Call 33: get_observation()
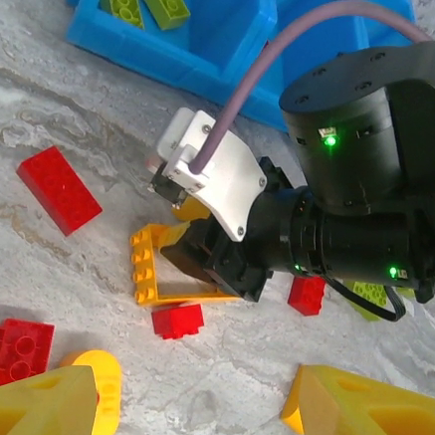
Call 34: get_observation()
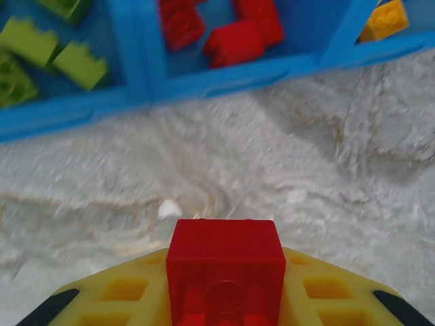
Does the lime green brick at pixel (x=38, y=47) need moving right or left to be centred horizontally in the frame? right
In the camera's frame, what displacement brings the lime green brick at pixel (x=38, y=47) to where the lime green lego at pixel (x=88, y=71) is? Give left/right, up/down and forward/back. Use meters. right 0.031; down 0.015; forward 0.008
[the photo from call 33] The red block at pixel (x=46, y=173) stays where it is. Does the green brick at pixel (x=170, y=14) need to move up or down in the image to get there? down
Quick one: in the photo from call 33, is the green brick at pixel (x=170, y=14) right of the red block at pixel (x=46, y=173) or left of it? right
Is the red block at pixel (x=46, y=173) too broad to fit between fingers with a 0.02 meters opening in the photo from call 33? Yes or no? Yes.
